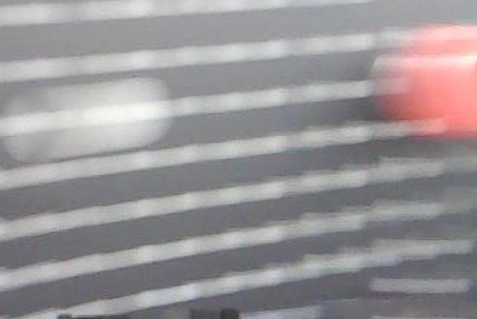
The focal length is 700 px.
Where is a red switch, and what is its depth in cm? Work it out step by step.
Position in the image: (464, 82)
Edge pixels: (467, 26), (471, 136)
Apparent size = √((471 − 467)² + (136 − 26)²) = 110 px
Real size ≈ 4.1 cm
Distance from the camera = focal length × real size / apparent size = 700 × 4.1 / 110 = 26.1 cm
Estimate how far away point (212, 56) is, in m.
0.235
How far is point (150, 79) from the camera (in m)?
0.230
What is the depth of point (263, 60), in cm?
24.0
